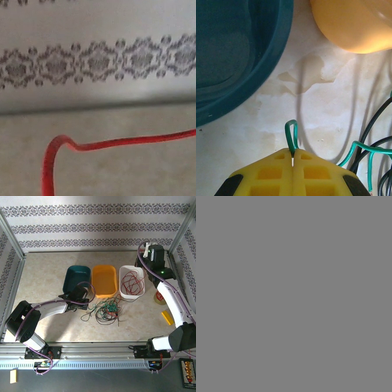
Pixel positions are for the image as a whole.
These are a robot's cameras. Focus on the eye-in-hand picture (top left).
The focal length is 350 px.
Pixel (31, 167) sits 46 centimeters from the camera.
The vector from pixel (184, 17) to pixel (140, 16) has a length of 6 centimeters.
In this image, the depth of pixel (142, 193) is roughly 43 centimeters.
